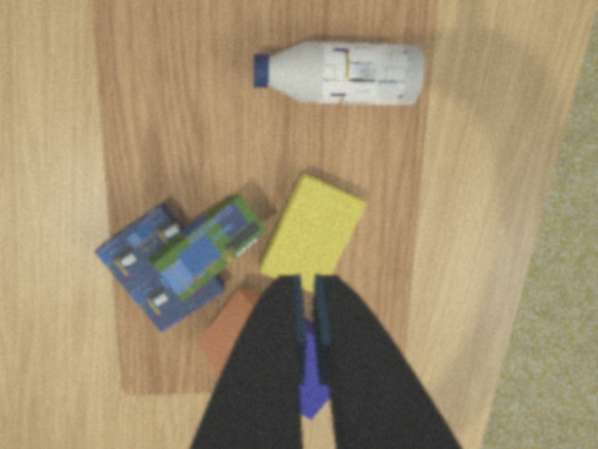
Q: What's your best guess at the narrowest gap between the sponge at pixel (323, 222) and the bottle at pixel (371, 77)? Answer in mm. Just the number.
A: 68
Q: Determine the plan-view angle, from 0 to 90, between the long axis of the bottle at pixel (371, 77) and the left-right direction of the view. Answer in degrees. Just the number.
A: 3
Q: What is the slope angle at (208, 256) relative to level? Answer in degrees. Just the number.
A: 24
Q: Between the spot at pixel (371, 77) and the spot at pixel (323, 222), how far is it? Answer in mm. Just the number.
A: 142
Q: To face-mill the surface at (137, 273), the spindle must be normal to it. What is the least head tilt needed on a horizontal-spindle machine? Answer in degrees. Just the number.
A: 90
